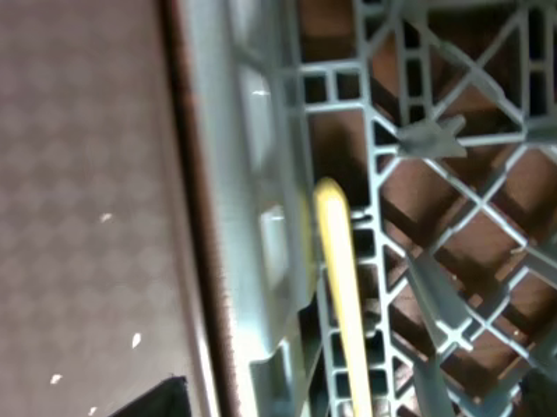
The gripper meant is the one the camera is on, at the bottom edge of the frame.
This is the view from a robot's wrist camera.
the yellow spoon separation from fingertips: 9.9 cm
